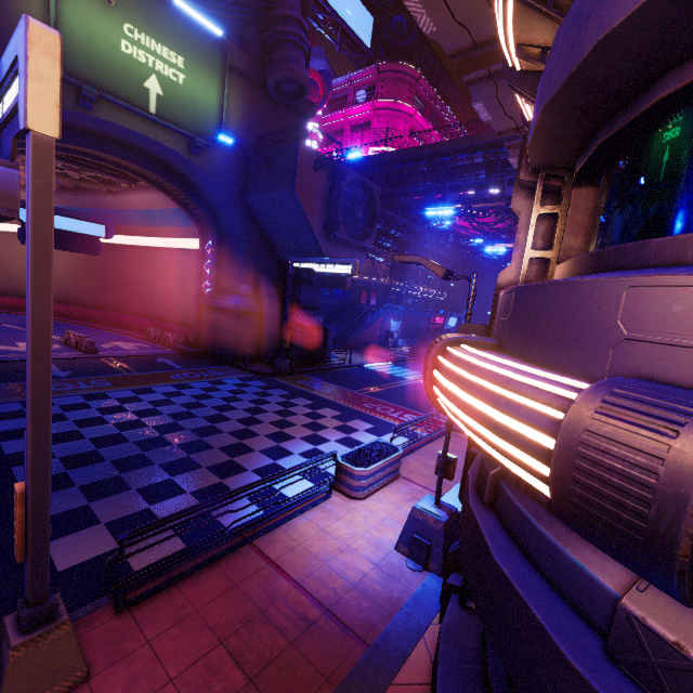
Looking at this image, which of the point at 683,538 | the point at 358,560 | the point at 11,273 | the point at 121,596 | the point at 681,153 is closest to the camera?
the point at 683,538

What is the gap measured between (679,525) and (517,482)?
117 cm

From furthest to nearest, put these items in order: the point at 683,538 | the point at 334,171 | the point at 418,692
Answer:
the point at 334,171 → the point at 418,692 → the point at 683,538

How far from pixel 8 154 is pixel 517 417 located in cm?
718

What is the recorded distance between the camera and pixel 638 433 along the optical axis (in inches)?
57.1

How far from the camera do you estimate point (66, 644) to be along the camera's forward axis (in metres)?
4.16

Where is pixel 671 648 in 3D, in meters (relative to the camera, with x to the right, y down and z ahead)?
(1.80, 1.67, 1.92)

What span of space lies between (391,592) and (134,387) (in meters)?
14.9

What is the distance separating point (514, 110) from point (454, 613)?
1545 centimetres

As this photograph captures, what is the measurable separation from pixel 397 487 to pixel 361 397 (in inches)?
374

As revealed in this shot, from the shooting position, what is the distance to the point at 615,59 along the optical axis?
8.29 feet

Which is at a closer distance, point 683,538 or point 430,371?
point 683,538

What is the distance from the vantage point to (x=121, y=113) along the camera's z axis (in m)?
16.7

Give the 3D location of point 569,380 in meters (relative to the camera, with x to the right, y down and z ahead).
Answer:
(1.31, 0.20, 2.03)

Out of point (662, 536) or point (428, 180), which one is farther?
point (428, 180)

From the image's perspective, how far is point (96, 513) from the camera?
7.50 metres

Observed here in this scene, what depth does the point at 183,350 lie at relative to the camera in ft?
80.5

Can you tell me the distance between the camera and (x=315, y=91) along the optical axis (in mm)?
43031

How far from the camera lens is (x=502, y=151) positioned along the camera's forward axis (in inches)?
1065

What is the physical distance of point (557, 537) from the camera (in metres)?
2.77

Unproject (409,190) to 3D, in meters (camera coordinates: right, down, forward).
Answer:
(6.07, -15.00, 33.22)

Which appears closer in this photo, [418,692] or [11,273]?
[418,692]

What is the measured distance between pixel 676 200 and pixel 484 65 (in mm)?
86613
